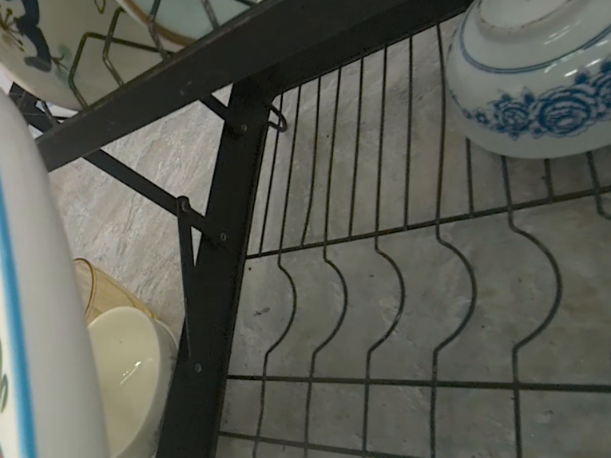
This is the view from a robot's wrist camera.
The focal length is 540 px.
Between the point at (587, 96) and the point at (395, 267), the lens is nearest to the point at (587, 96).
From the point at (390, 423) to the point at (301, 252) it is 13.5 cm.
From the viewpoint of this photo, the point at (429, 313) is 37.2 cm away.
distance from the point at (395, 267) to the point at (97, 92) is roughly 24.4 cm
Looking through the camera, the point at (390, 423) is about 35.4 cm away.
